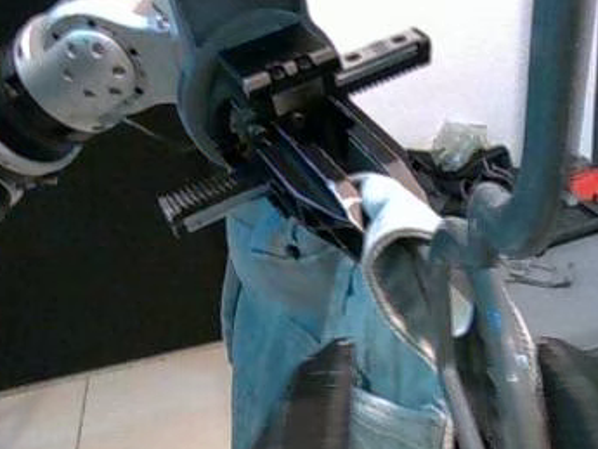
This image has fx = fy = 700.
**Question:** Could you tell me how far apart the point at x=267, y=304 and the point at x=208, y=45 really are? (Unit: centimetres) Answer in a sentence.
**Answer:** The distance from the point at x=267, y=304 to the point at x=208, y=45 is 9.9 cm.

**Question:** The point at x=61, y=149 and the point at x=231, y=21: which one is nearer to the camera? Answer in a sentence.
**Answer:** Between the point at x=61, y=149 and the point at x=231, y=21, the one more in the foreground is the point at x=231, y=21.

**Question:** Who's closer to the camera, the point at x=267, y=304 or the point at x=264, y=170? Answer in a sentence.
**Answer:** Looking at the point at x=267, y=304 and the point at x=264, y=170, the camera sits closer to the point at x=264, y=170.

**Question:** the depth at the point at x=195, y=207? (Unit: centimetres) Answer in a sentence.
**Answer:** The point at x=195, y=207 has a depth from the camera of 24.9 cm.

